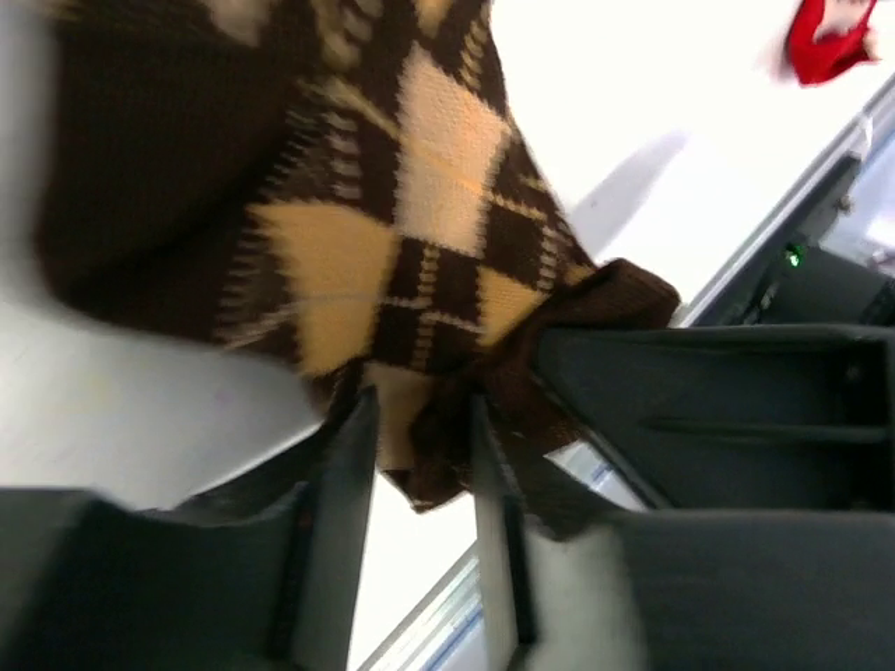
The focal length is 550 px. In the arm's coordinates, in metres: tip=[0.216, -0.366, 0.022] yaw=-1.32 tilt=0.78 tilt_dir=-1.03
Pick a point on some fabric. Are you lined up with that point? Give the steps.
Fabric: at (299, 182)
Where the gripper would land, going straight down: (423, 404)
Offset right in the picture: about -0.026 m
Offset up in the picture: about 0.071 m
Picture right, in the arm's axes = (cos(yaw), sin(yaw)) = (cos(-1.32), sin(-1.32)) = (0.248, -0.969)
Picture up, in the arm's axes = (-sin(yaw), cos(yaw)) = (0.969, 0.248)
Move = offset right * picture right + offset up * picture up = -0.026 * (0.248, -0.969) + 0.071 * (0.969, 0.248) = (0.062, 0.043) m
New position = tip + move = (0.216, -0.366) + (0.062, 0.043) = (0.278, -0.323) m
Length of the move = sqrt(0.062^2 + 0.043^2) = 0.075 m
Lined up (within 0.02 m)? 0.075 >= 0.02, so no
